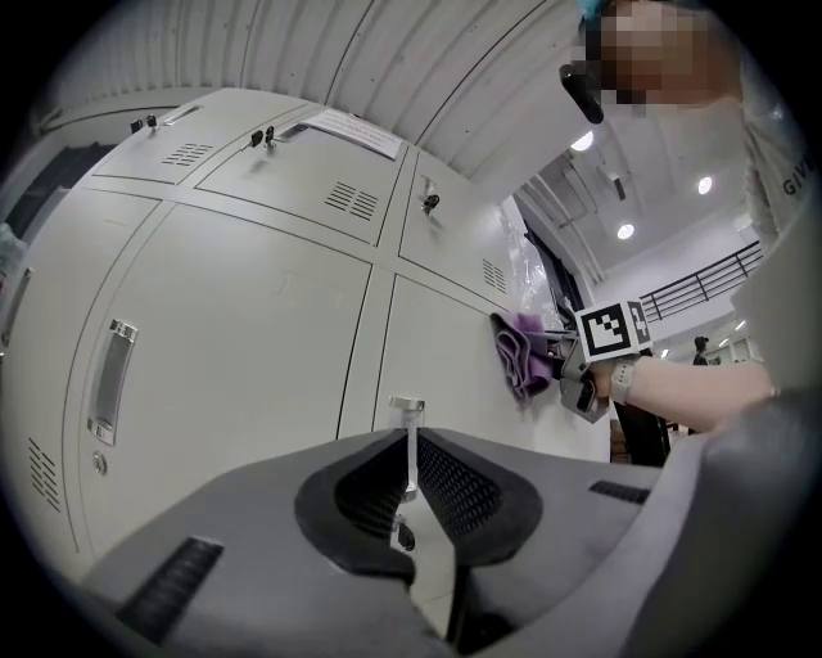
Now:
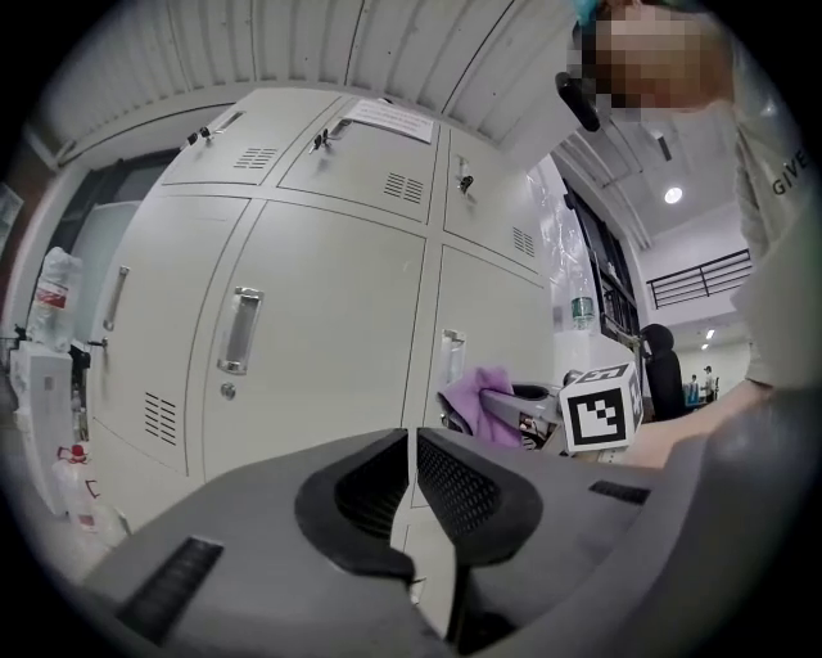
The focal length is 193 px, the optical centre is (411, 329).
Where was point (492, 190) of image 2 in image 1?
[461, 220]
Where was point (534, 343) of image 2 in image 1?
[509, 398]
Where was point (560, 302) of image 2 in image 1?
hidden
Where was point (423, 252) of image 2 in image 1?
[366, 282]
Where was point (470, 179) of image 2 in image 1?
[436, 199]
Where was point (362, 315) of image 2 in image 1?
[265, 374]
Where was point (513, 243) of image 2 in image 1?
[482, 277]
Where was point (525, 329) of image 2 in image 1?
[499, 382]
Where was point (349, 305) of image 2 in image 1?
[247, 357]
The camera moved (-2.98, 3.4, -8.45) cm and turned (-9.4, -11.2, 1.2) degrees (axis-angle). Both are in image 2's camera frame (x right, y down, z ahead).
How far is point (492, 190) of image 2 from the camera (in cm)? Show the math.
Same point in image 1: (461, 220)
Lens distortion: too large to triangulate
Estimated depth ≈ 39.9 cm
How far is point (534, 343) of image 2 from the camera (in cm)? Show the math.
Same point in image 1: (509, 398)
Lens distortion: too large to triangulate
Estimated depth ≈ 35.1 cm
